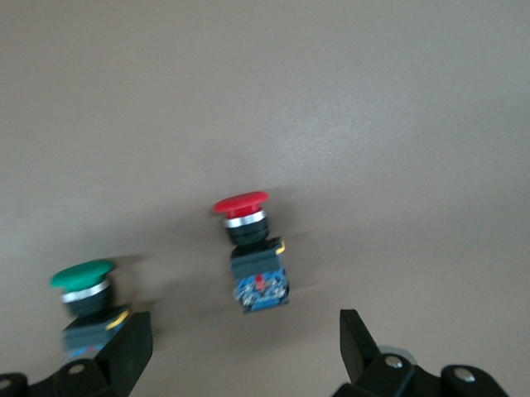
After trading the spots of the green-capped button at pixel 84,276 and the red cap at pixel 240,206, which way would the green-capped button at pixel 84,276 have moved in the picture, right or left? right
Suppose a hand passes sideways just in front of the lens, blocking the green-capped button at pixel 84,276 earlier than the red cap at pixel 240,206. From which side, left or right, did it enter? left
